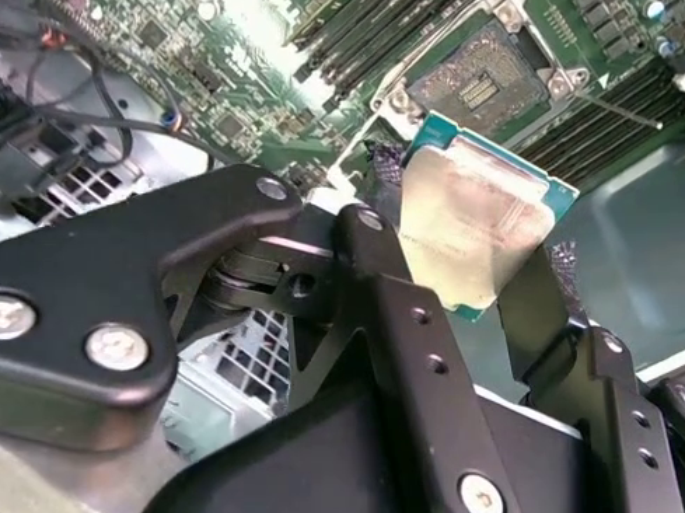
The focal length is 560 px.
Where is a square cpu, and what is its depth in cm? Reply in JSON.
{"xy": [476, 209], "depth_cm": 14.3}
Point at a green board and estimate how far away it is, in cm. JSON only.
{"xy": [156, 20], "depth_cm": 28.3}
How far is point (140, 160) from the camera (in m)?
0.345
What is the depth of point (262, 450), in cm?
6.2
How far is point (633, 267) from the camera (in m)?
0.269
